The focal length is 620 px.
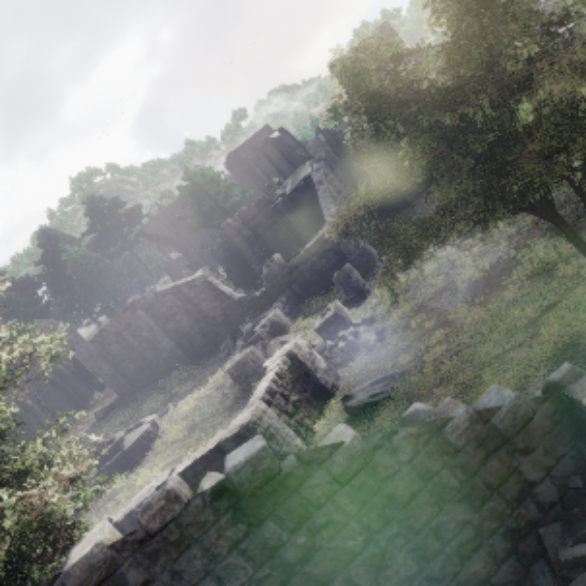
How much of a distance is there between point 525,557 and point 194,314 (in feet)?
111

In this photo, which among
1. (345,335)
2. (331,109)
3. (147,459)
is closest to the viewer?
(331,109)

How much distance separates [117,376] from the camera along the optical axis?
4505 centimetres

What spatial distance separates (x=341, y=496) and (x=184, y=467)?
12.1 meters

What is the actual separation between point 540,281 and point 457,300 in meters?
3.75

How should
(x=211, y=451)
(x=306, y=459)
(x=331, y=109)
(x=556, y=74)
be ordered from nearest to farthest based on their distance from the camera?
1. (x=306, y=459)
2. (x=556, y=74)
3. (x=331, y=109)
4. (x=211, y=451)

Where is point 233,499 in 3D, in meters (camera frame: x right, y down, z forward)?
(-0.80, 2.98, 9.50)

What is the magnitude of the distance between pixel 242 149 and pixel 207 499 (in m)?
63.0

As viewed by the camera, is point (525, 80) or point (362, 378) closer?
point (525, 80)

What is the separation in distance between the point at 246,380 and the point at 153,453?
215 inches

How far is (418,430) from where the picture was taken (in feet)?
32.4

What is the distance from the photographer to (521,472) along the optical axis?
1011 cm

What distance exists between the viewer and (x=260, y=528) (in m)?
9.55

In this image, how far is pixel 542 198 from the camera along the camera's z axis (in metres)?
15.6

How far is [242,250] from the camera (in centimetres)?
4861

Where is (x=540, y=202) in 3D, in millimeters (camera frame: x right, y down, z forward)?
(6664, -2453, 15719)

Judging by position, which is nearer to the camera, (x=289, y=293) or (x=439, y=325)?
(x=439, y=325)

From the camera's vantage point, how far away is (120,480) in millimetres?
29006

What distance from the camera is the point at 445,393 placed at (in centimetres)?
1764

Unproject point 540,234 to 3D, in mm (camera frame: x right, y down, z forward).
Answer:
(9460, -2232, 22395)

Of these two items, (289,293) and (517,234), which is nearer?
(517,234)

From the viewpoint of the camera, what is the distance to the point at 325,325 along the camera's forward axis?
28522mm

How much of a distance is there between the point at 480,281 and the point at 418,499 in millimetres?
14611
